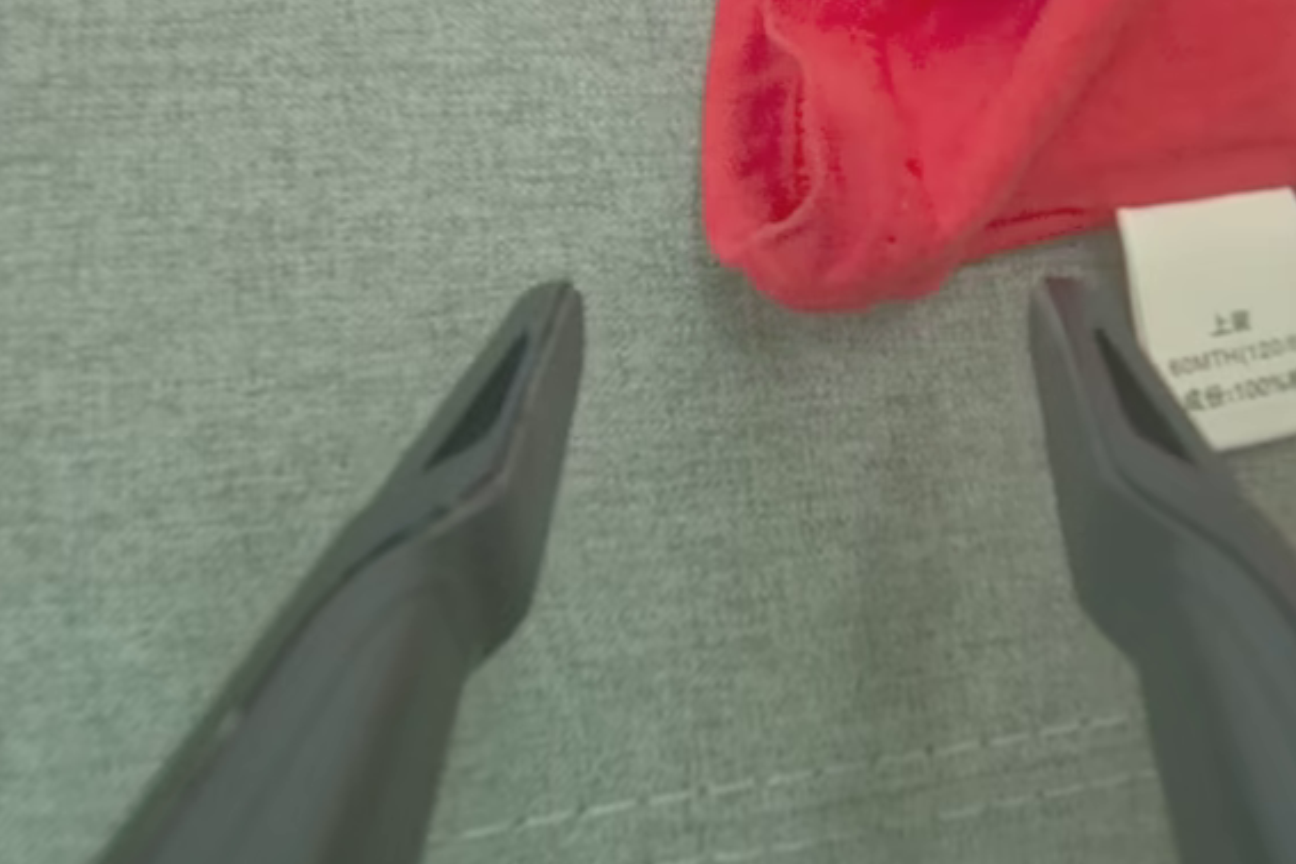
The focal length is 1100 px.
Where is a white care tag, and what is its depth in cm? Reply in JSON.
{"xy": [1224, 273], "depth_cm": 14.3}
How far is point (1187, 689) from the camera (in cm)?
7.1
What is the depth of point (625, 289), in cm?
13.1
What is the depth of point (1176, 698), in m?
0.072
